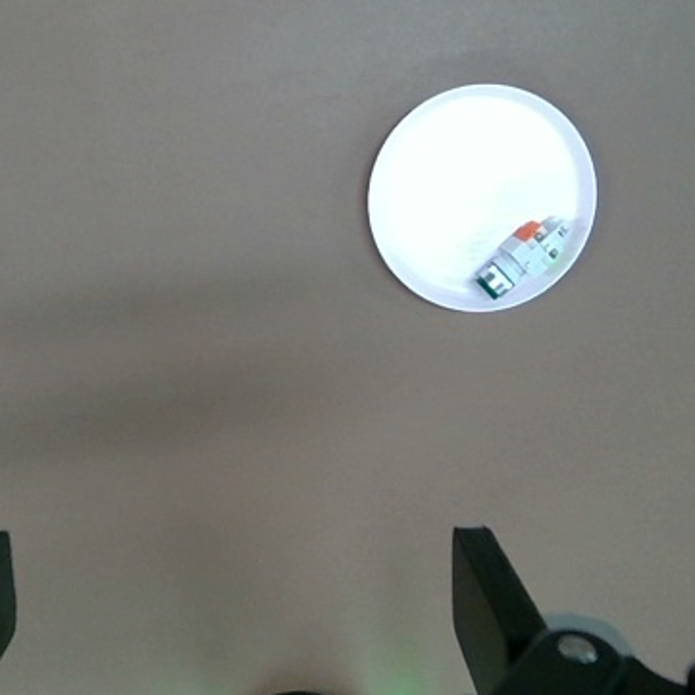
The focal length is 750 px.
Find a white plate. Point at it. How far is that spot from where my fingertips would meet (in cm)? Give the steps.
Where the fingertips would meet: pixel (232, 543), depth ~ 16.4 cm
White plate: pixel (484, 162), depth ~ 60.9 cm
Forward = object depth - fingertip depth = 60.9 - 16.4 = 44.5 cm
Right of the fingertips ~ 17.6 cm
Down from the fingertips ~ -15.0 cm
Straight-line distance = sqrt(forward**2 + right**2 + down**2) = sqrt(44.5**2 + 17.6**2 + (-15.0)**2) = 50.1 cm
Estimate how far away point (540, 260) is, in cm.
59.6
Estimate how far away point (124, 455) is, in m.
0.668
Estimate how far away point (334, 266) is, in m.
0.632
